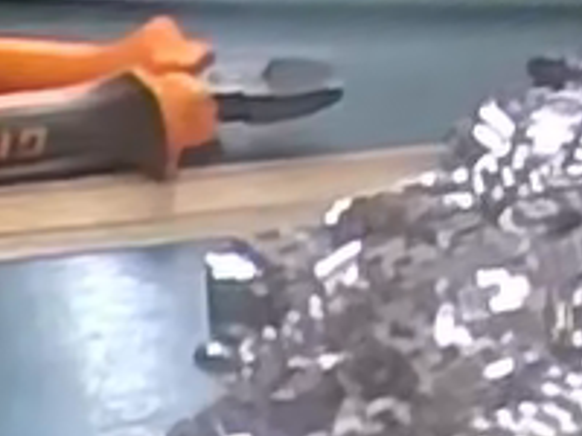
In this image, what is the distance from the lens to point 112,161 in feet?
1.603

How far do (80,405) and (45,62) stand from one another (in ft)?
0.421

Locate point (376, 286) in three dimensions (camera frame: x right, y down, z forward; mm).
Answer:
(19, 15, 409)

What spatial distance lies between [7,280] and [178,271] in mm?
42

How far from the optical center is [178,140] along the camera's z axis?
0.490m

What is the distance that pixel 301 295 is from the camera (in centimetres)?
42.2

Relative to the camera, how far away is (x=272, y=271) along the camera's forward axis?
42.9 centimetres

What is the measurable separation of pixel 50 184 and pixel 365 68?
0.159 m

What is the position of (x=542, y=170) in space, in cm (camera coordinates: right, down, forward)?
(6.1, -1.2, 45.0)

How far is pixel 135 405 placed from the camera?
405 mm

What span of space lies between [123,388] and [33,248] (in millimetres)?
67

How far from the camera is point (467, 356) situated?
1.185ft

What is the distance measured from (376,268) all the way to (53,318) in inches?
3.07

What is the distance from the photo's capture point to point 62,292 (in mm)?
445

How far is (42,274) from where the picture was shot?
0.453 metres

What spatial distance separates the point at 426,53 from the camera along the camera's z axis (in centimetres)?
60.5

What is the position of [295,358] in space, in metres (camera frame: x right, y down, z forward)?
(0.001, 0.030, 0.396)
